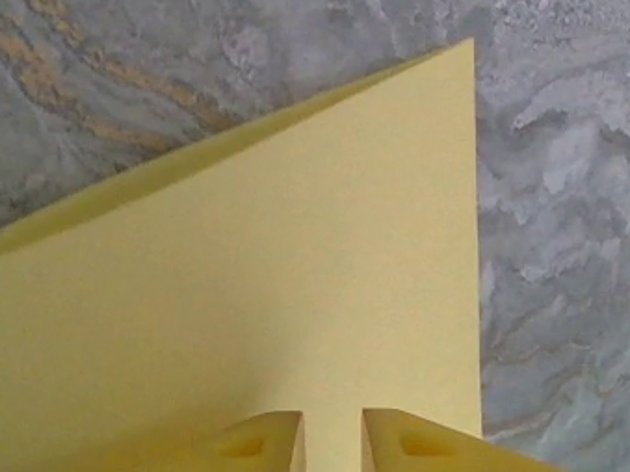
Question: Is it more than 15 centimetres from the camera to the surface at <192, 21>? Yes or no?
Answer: no

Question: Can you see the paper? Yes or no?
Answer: yes

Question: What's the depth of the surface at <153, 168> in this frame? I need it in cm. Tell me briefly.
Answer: Somewhere near 8.7 centimetres.

